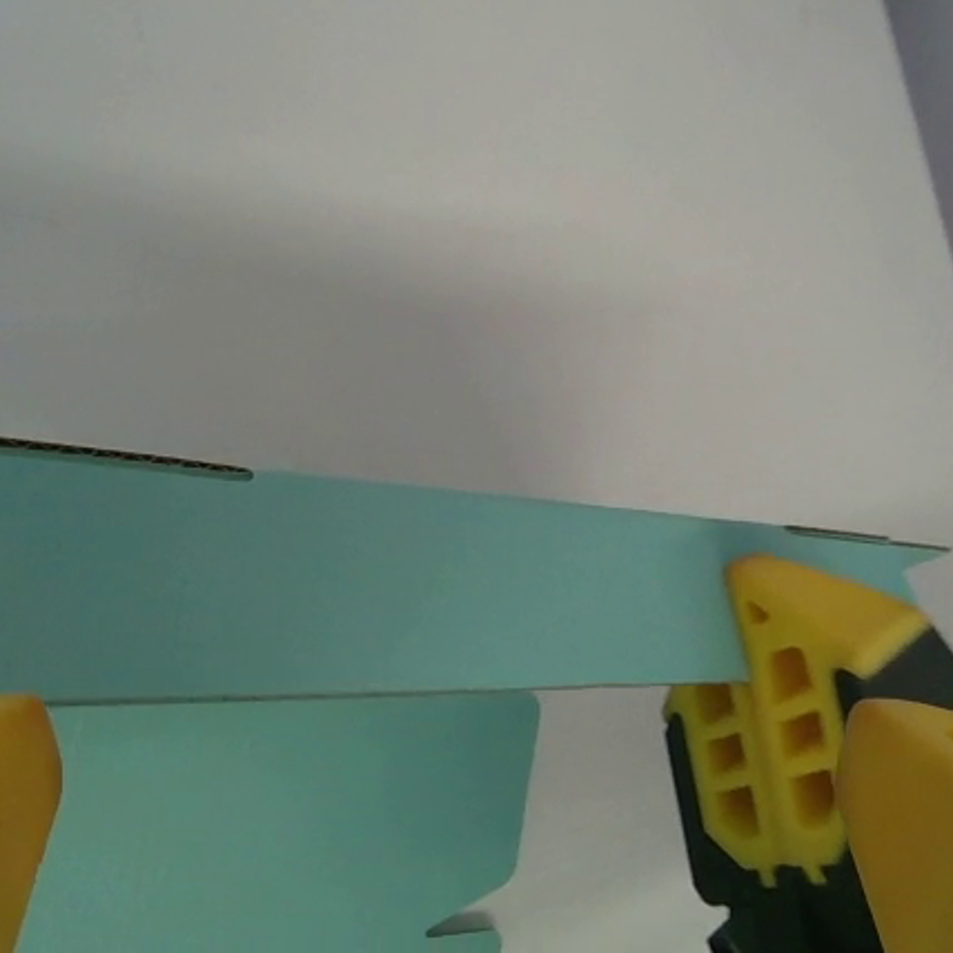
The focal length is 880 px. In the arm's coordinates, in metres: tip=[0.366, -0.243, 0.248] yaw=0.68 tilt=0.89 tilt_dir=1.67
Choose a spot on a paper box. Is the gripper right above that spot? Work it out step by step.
Paper box: at (301, 597)
Where the gripper would land: (272, 709)
Gap right in the picture ≈ 0.005 m
Gap up in the picture ≈ 0.017 m
Picture right, in the arm's axes = (cos(yaw), sin(yaw)) = (cos(0.68), sin(0.68)) = (0.778, 0.629)
Picture up, in the arm's axes = (-sin(yaw), cos(yaw)) = (-0.629, 0.778)
Move = gap right × picture right + gap up × picture up = 0.005 × (0.778, 0.629) + 0.017 × (-0.629, 0.778) = (-0.007, 0.016) m
Target = tip + move = (0.366, -0.243) + (-0.007, 0.016) = (0.359, -0.227) m
Length of the move = √((-0.007)² + 0.016²) = 0.017 m
Lined up (within 0.02 m)? 0.017 < 0.02, so yes
